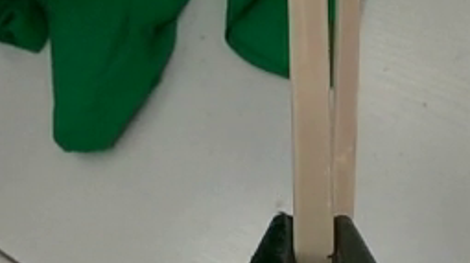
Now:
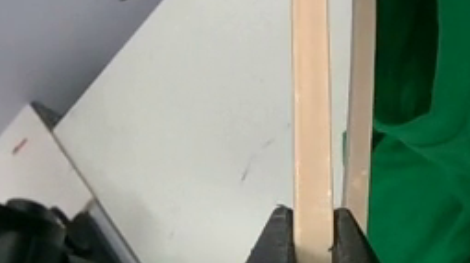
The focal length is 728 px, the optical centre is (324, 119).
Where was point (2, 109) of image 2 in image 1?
out of view
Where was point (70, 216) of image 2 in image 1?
out of view
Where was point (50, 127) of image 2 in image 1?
out of view
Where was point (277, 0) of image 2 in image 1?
out of view
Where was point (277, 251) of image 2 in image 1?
on the gripper
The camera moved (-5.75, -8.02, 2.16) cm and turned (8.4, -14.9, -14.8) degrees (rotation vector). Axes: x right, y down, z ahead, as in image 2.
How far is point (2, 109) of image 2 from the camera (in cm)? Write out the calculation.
Same point in image 1: out of view, so can't triangulate
Depth by eye ≈ 78.5 cm
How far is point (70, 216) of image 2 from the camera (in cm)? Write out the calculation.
Same point in image 1: out of view, so can't triangulate
Depth by eye ≈ 67.9 cm
